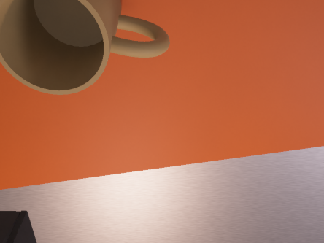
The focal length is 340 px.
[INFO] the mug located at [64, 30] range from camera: 26.0 cm
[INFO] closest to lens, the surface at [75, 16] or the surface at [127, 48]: the surface at [127, 48]
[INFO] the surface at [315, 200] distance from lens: 37.6 cm
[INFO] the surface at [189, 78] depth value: 28.8 cm
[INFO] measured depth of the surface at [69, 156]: 33.7 cm
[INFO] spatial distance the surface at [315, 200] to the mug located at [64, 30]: 31.7 cm
